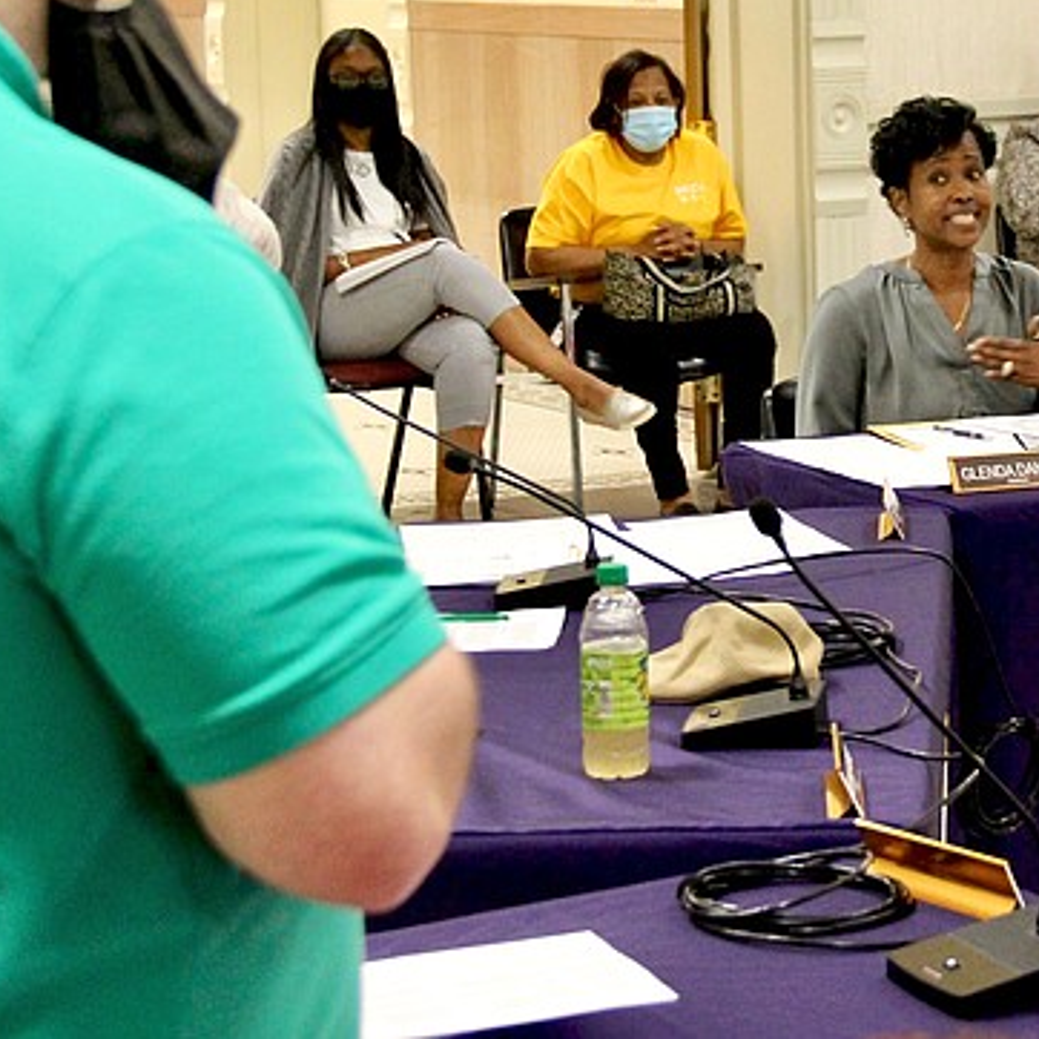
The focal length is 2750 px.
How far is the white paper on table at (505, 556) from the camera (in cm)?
310.9
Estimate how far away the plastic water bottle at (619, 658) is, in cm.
228.1
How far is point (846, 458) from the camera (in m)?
3.689
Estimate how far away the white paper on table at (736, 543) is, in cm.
308.0
